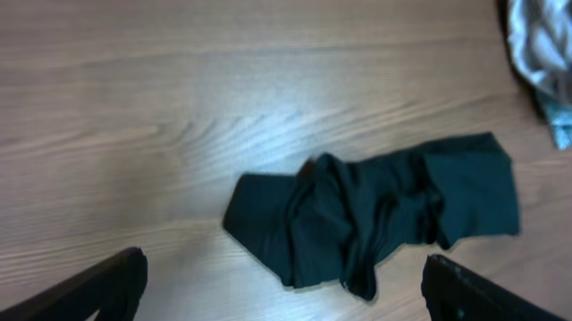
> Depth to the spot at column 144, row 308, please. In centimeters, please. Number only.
34.7
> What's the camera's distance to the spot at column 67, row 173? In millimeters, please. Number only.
333
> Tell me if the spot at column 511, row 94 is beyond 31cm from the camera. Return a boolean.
True
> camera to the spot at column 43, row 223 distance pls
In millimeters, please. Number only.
325
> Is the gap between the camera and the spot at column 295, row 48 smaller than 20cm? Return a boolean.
False
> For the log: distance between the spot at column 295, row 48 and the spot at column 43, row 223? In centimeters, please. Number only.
37.6
